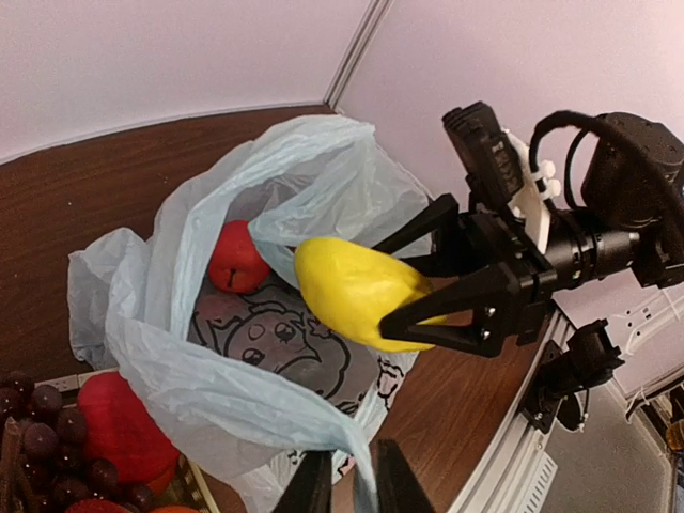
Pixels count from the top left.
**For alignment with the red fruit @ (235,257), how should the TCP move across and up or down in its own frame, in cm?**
Shift 12.3cm left and 5.0cm down.

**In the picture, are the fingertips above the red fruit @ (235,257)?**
No.

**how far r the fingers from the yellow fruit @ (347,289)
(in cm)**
The yellow fruit @ (347,289) is 11.1cm away.

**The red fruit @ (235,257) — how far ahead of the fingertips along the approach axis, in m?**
I'd say 0.265m.

